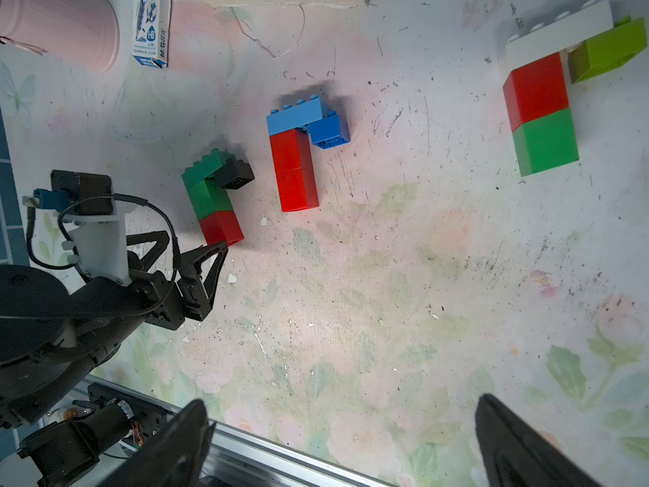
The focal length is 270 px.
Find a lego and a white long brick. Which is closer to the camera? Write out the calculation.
Lego: pixel (293, 164), depth ≈ 29.5 cm
White long brick: pixel (556, 36), depth ≈ 20.4 cm
Compare the depths: 20.4 < 29.5
Closer: white long brick
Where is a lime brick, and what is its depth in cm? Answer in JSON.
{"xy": [607, 50], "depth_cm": 19.5}
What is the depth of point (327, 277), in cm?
33.6
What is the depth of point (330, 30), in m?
0.292
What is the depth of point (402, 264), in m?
0.302
